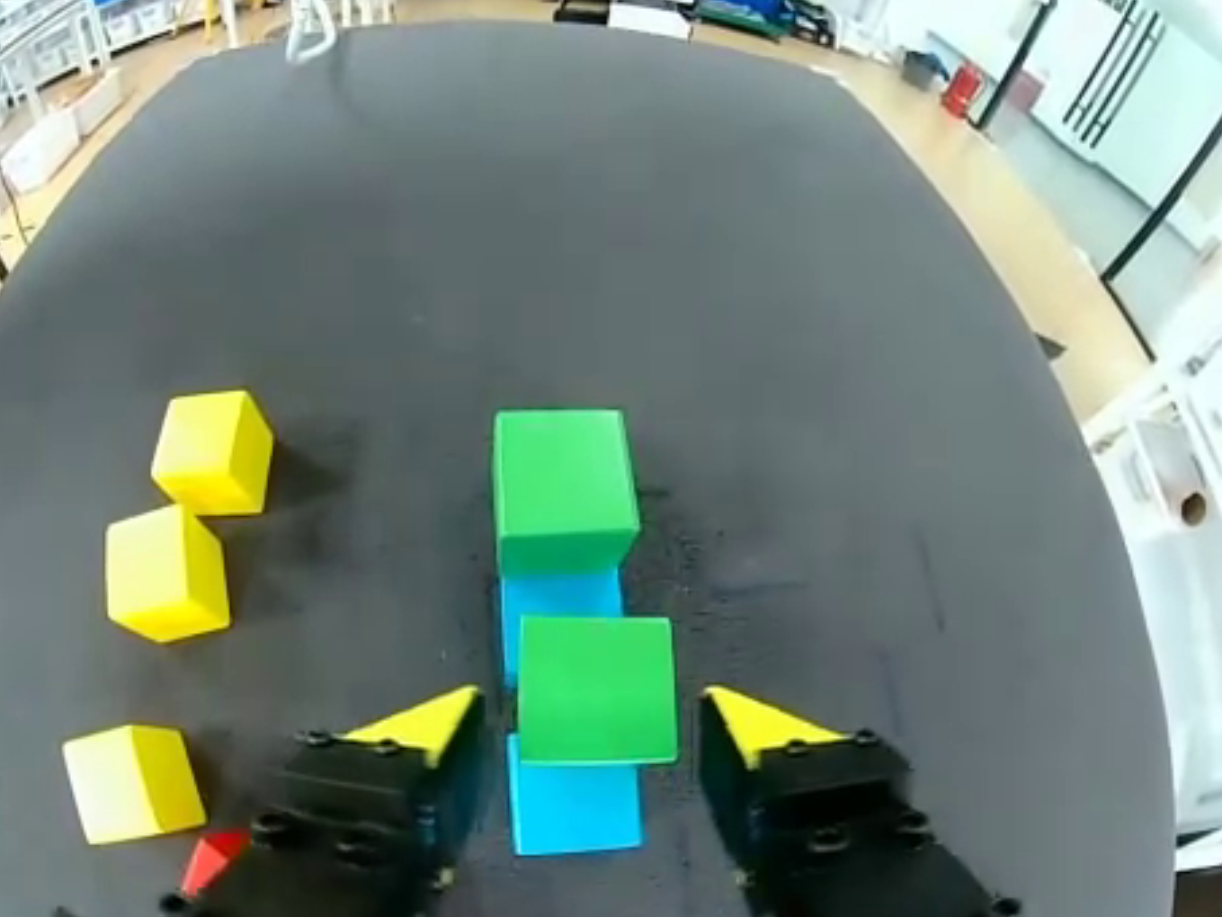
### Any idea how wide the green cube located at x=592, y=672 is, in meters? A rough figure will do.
Around 0.03 m across.

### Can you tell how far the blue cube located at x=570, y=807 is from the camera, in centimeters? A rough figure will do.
Estimated at 12 cm.

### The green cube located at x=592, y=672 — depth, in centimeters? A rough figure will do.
I'd say 10 cm.

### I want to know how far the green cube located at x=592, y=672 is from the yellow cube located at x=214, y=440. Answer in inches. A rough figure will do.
Straight line: 5 in.

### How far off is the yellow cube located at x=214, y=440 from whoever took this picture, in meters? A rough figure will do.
0.14 m from the camera.

